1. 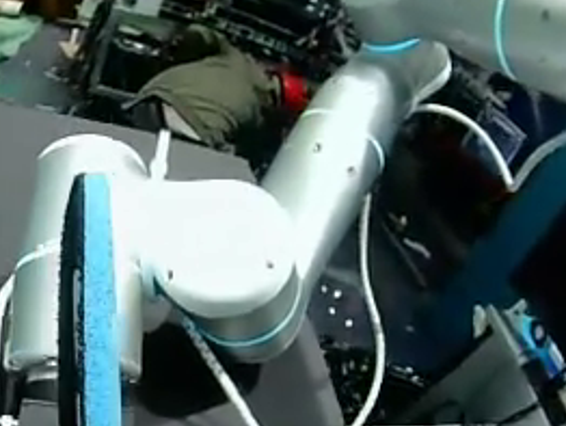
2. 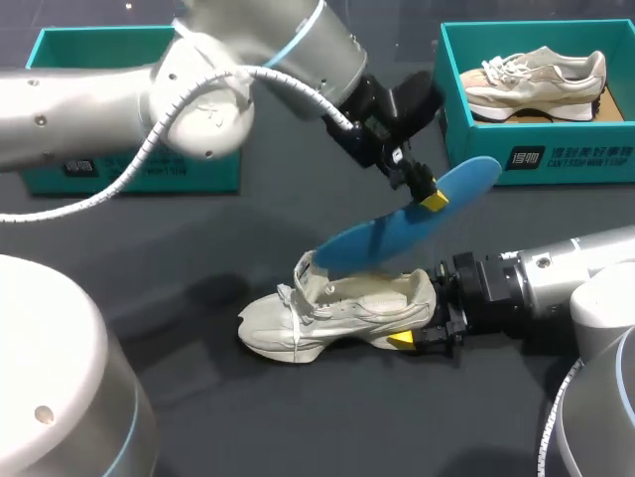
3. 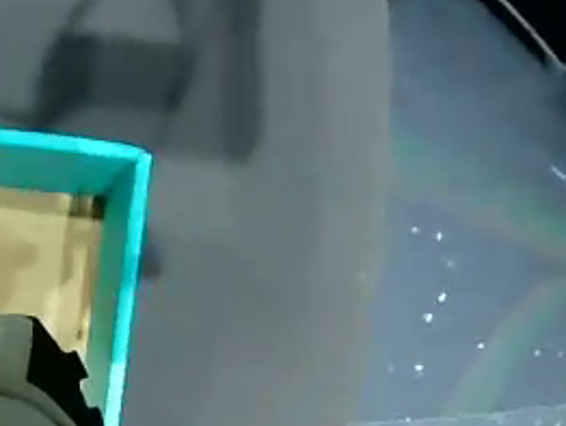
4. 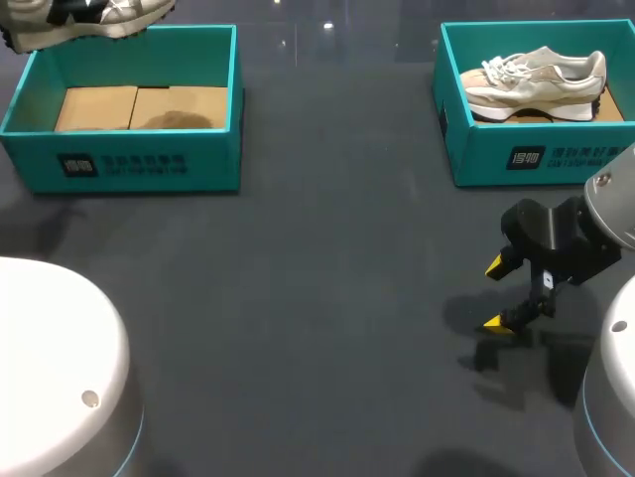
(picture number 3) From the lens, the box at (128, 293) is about 23 centimetres away.
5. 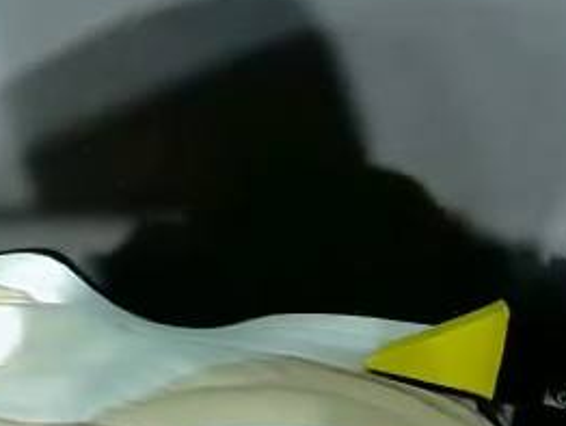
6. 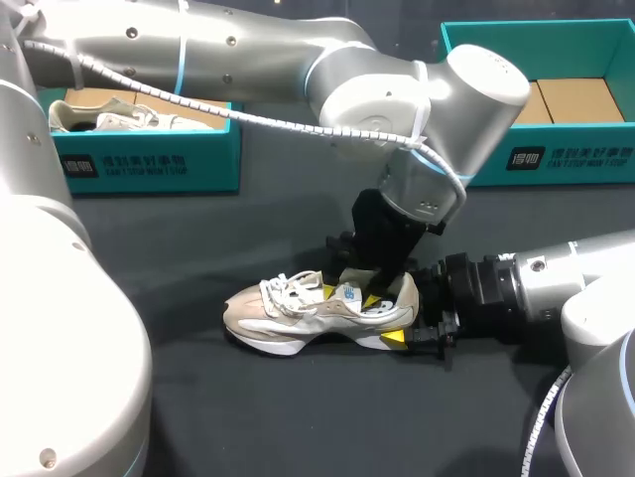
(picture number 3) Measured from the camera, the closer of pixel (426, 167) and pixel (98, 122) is pixel (98, 122).
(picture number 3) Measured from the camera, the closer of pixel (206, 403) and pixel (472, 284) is pixel (206, 403).
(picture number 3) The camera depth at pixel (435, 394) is 152 centimetres.
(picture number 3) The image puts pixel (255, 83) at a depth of 43 centimetres.
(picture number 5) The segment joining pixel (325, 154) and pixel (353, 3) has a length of 6 centimetres.
